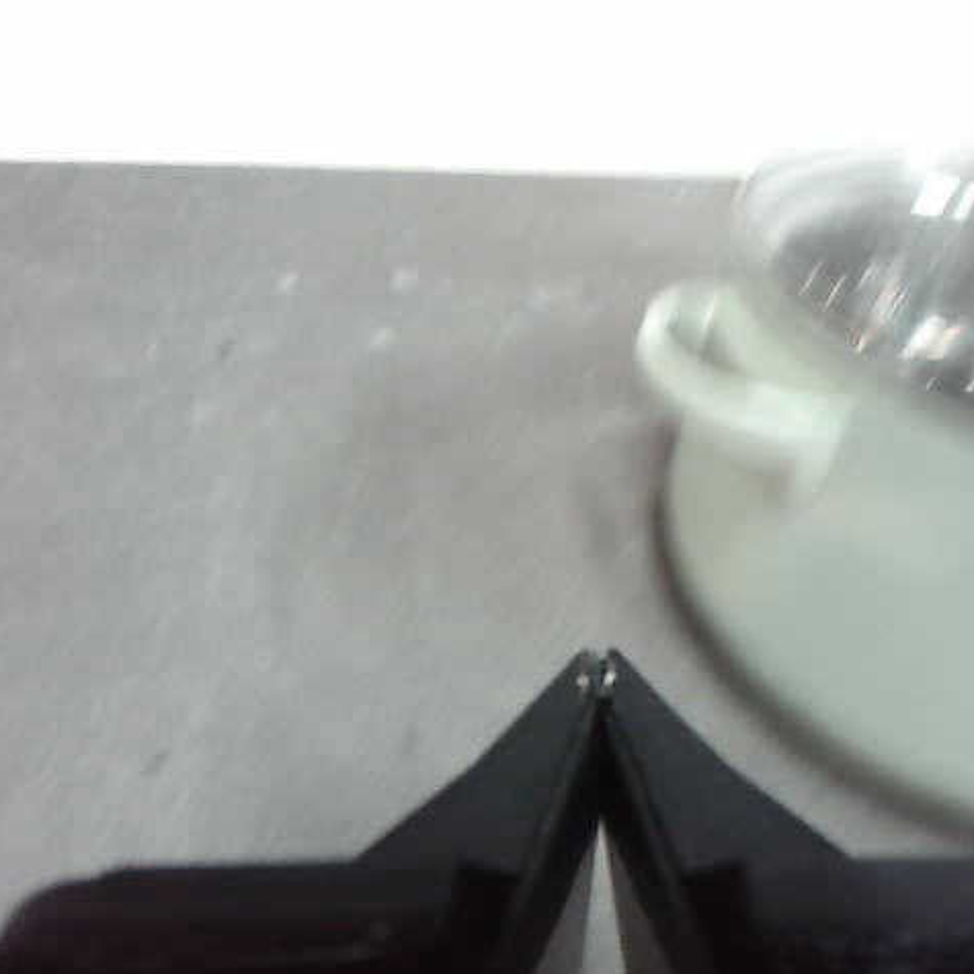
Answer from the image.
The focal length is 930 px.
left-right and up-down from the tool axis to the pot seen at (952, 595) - 9 centimeters to the right, 3 centimeters down
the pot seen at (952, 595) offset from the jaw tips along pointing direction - 9 centimeters
